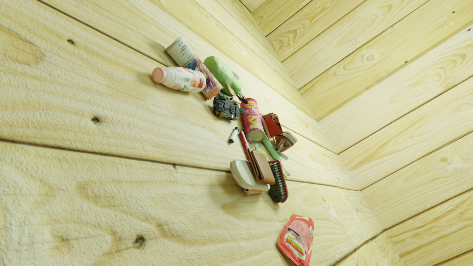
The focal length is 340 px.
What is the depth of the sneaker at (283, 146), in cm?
144.6
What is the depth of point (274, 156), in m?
1.372
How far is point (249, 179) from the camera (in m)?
0.963
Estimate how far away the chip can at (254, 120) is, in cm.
131.7
